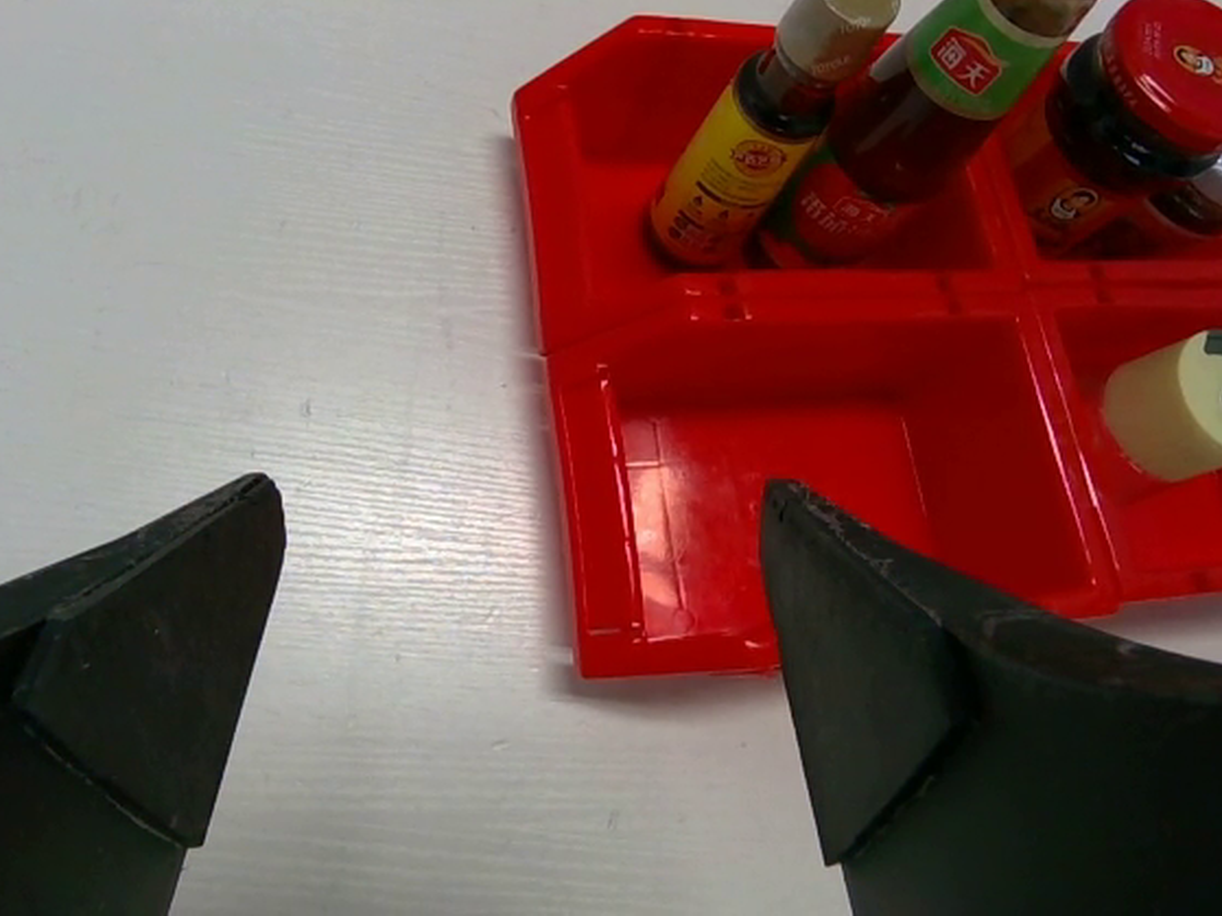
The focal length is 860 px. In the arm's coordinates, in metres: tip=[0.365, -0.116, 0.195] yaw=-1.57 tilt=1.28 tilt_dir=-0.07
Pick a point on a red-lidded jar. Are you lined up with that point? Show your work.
Red-lidded jar: pixel (1159, 95)
Going straight down, the gripper lands at: (418, 624)
Error right in the picture ≈ 0.225 m
Error up in the picture ≈ 0.165 m
Picture right, in the arm's axes = (cos(yaw), sin(yaw)) = (cos(-1.57), sin(-1.57)) = (0.001, -1.000)
Picture up, in the arm's axes = (-sin(yaw), cos(yaw)) = (1.000, 0.001)
Move = error right · picture right + error up · picture up = 0.225 · (0.001, -1.000) + 0.165 · (1.000, 0.001) = (0.165, -0.225) m
Target = tip + move = (0.365, -0.116) + (0.165, -0.225) = (0.530, -0.341) m
Length of the move = √(0.165² + (-0.225)²) = 0.279 m
Lined up (within 0.02 m)? 0.279 ≥ 0.02, so no
